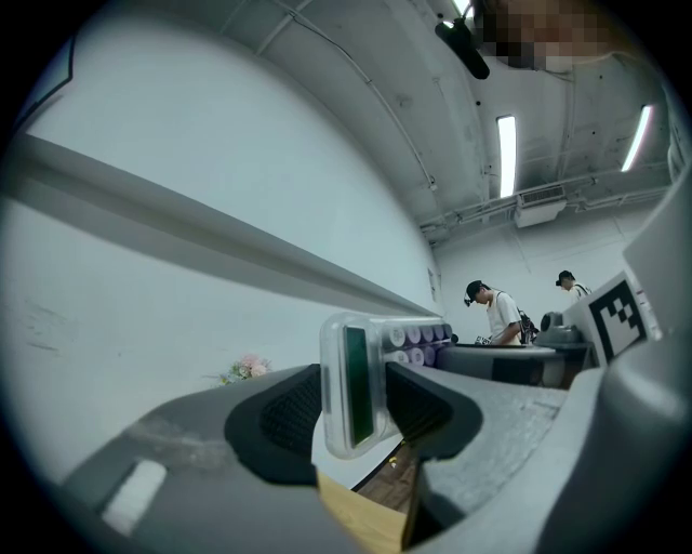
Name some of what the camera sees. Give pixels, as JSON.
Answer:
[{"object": "calculator", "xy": [354, 379]}]

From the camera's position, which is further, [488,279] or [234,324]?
[488,279]

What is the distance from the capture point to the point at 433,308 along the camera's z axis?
7.162 ft

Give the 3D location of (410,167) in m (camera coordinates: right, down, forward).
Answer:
(0.753, -1.410, 1.737)

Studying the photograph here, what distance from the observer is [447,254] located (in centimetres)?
312.4

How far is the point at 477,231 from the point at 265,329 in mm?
3894

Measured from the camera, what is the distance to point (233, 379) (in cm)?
30.3

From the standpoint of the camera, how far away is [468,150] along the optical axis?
1508 millimetres

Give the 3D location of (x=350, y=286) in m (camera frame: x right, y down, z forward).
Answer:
(0.005, 0.043, 1.055)

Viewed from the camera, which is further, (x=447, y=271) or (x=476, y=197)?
(x=447, y=271)

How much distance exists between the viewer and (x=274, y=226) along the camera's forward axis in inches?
20.86

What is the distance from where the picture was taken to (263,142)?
1.768 ft

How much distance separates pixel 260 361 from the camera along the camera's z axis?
0.409 metres

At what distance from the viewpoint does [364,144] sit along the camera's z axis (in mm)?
1497

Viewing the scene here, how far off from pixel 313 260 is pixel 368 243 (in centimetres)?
46.7

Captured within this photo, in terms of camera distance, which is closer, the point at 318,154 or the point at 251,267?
the point at 251,267

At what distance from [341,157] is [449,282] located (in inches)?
116.39

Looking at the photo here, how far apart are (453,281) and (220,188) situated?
3517 millimetres
